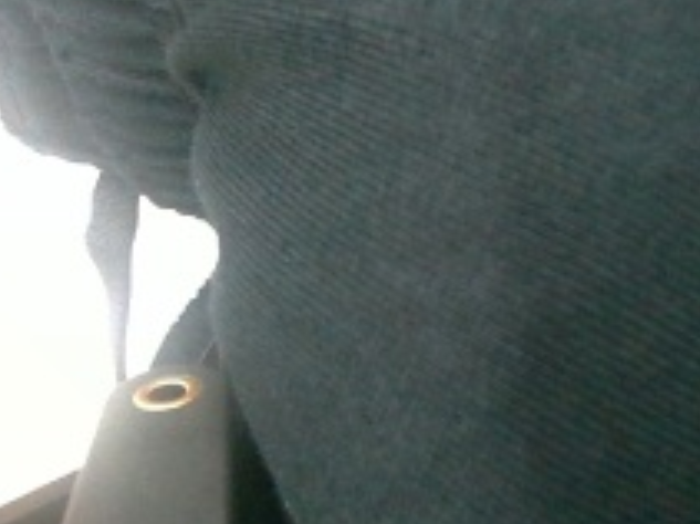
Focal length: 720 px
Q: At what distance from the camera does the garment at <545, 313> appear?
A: 2.3 in.
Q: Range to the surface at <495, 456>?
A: 2.3 in.
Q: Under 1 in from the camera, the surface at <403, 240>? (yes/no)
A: No.
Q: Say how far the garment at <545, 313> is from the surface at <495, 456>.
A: 0.5 in.
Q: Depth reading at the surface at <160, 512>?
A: 2.5 in.
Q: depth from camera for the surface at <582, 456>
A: 2.3 in.
